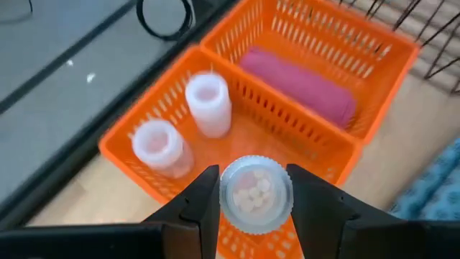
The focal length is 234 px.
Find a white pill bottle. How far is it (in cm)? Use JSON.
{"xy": [255, 195], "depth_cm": 9.3}
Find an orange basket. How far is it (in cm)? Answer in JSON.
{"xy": [374, 65], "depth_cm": 22.3}
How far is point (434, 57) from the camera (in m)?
0.261
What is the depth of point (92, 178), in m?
0.214
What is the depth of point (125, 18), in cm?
143.0
